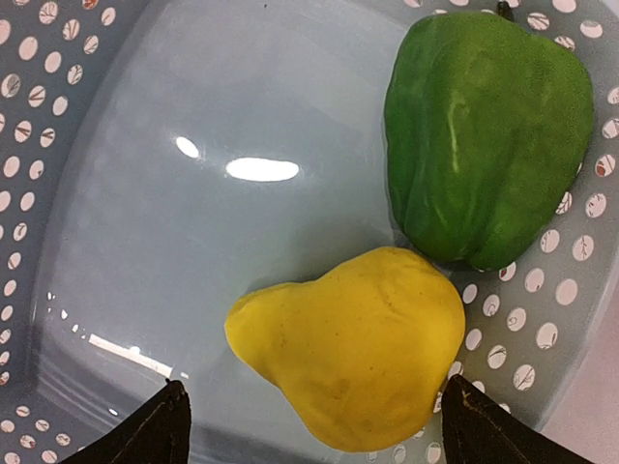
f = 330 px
Operator: How far is the point at <591, 171> to the point at <190, 82>? Answer in inches. Tell me briefly.
Robot: Around 6.2 inches.
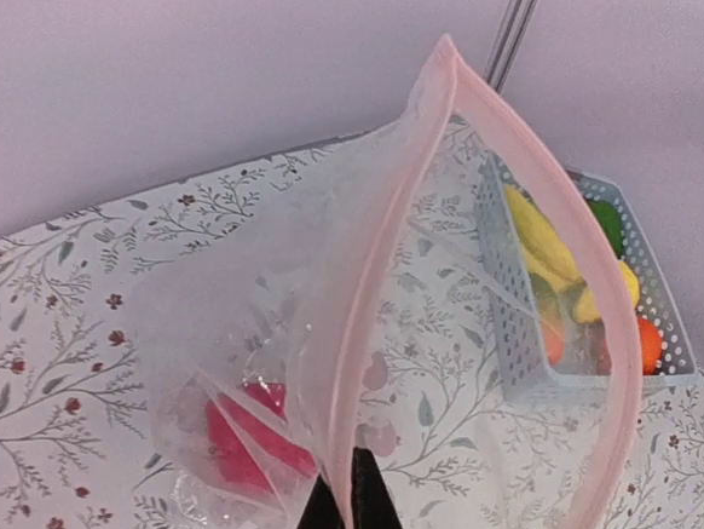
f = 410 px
Operator: How far is the point at <151, 229> to the point at <265, 148>? Answer in inches. Tell me briefly.
Robot: Around 7.4 inches.
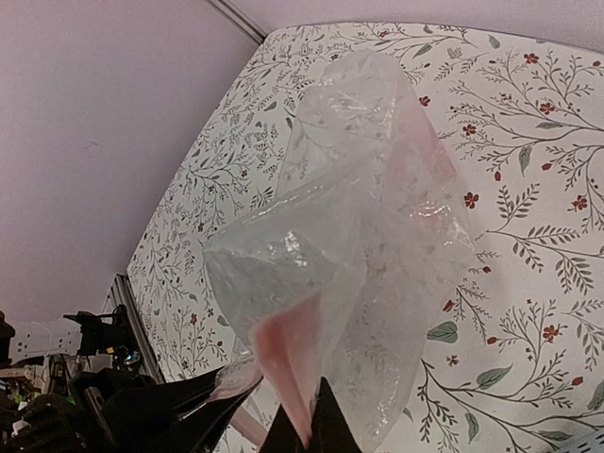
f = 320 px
Operator: How far is the point at <524, 175> to the point at <289, 71>? Answer in inches. Tell me briefly.
Robot: Around 18.0 inches.
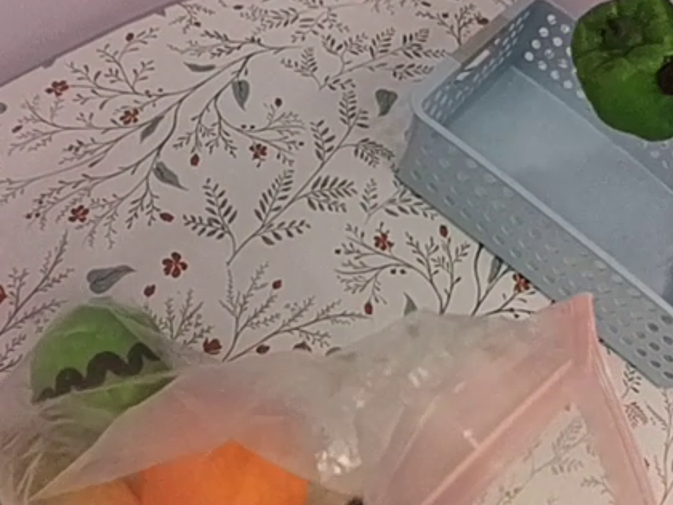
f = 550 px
Operator: How far is the point at <563, 167> to the point at <284, 39>? Answer in inches. Tell me briefly.
Robot: Around 10.5 inches.
